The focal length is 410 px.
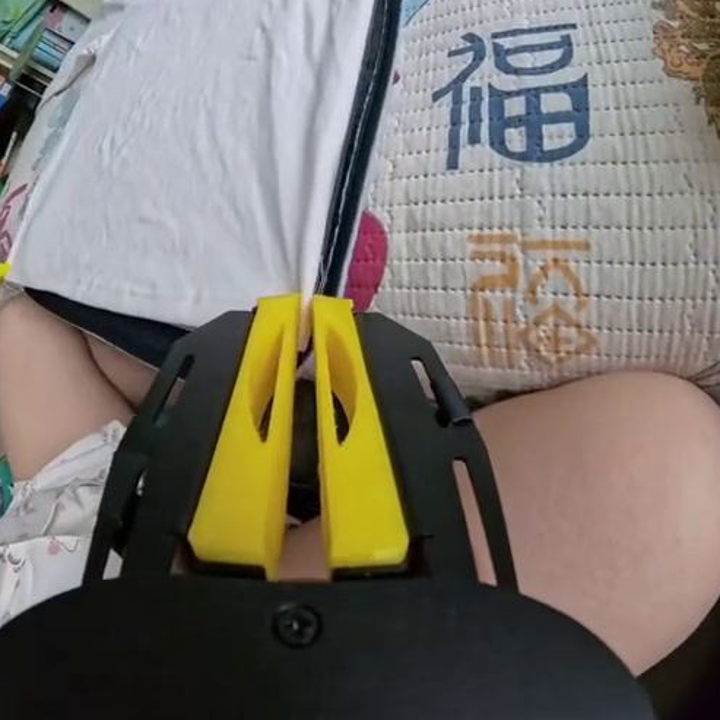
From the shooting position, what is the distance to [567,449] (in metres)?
0.167

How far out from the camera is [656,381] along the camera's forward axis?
0.160m

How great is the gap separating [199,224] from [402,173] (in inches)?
5.56

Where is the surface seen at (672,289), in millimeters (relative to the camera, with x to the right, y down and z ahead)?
(134, -25, 148)

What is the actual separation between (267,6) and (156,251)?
0.224m

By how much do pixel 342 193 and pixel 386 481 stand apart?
0.567 ft

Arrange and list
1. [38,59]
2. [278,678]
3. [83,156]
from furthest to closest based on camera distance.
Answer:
[38,59]
[83,156]
[278,678]

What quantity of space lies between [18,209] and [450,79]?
765 mm

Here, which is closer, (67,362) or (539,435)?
(539,435)

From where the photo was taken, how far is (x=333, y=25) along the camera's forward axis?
0.212m

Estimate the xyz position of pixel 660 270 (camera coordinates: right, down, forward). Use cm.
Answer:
(12.9, -3.3, 14.9)

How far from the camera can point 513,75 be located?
0.575ft

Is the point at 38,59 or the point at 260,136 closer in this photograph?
the point at 260,136

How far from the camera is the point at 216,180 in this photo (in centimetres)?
25.3

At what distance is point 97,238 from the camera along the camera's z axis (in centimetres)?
32.9

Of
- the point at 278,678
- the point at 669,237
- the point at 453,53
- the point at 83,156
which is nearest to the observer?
the point at 278,678

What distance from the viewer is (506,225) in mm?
180

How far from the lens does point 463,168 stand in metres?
0.188

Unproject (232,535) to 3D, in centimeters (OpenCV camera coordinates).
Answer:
(-2.0, 2.9, 6.3)

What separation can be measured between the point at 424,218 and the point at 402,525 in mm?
166

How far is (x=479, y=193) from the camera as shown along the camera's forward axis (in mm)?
185

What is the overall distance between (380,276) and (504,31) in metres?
0.158
